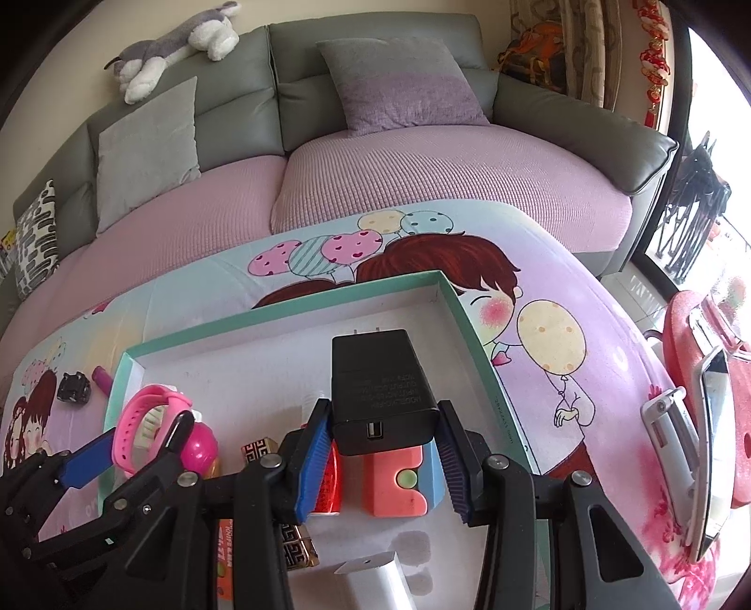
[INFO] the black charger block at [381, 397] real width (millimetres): 39
